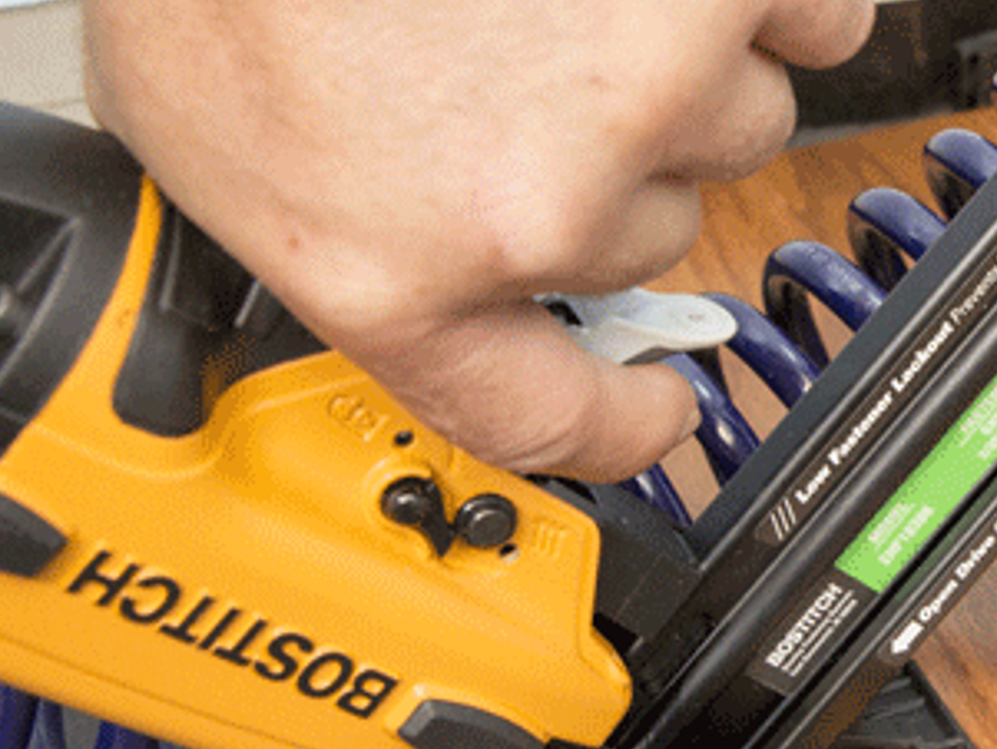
Sanity check: how long is the bostitch logo sticker at pixel <230, 634> really? Tell me briefly.
That's around 2.4in.

